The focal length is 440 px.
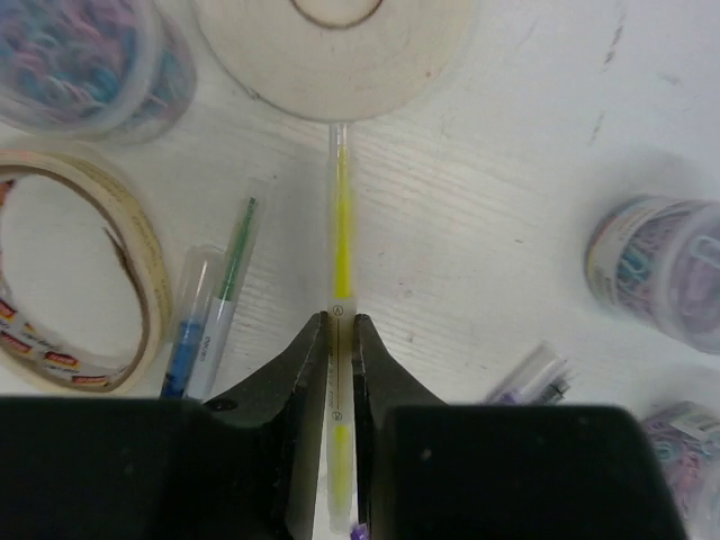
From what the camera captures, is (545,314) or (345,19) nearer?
(345,19)

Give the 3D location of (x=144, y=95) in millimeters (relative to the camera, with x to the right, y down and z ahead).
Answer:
(-68, -57, 138)

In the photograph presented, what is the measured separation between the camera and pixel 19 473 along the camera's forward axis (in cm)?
3.1

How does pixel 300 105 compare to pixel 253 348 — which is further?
pixel 253 348

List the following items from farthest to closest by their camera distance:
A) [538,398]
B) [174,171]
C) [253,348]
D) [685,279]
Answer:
[538,398] > [253,348] > [174,171] > [685,279]

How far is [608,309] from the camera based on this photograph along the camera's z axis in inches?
8.67

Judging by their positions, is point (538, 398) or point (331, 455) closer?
point (331, 455)

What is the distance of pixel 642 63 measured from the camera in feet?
0.641

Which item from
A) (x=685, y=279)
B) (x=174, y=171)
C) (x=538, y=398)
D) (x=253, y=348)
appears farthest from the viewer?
(x=538, y=398)

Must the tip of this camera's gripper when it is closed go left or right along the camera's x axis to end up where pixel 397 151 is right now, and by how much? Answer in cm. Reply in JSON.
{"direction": "right", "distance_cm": 2.3}

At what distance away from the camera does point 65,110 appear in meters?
0.133

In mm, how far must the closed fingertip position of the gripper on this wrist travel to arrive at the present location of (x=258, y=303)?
64

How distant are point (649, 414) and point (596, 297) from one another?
0.080m

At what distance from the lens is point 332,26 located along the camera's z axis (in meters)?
0.174

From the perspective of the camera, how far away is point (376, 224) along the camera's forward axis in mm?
198

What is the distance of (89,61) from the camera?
0.130 metres

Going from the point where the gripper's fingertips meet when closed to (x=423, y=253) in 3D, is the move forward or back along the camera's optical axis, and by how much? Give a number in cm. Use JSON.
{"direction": "forward", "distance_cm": 5.4}

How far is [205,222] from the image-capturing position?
0.189 m

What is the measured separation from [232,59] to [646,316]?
7.85 inches

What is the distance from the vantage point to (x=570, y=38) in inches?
7.45

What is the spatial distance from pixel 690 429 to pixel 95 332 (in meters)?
0.288

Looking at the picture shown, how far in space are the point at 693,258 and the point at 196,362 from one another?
0.675 feet

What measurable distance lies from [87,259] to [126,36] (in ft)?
0.323

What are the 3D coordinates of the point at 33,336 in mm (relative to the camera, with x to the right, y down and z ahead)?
(-141, 26, 188)

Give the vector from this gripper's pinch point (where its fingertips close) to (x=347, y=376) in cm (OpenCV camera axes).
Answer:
(0.2, 1.9, 0.6)

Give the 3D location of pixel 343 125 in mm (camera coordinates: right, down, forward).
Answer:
(-7, -64, 188)

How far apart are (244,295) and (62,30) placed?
0.370ft
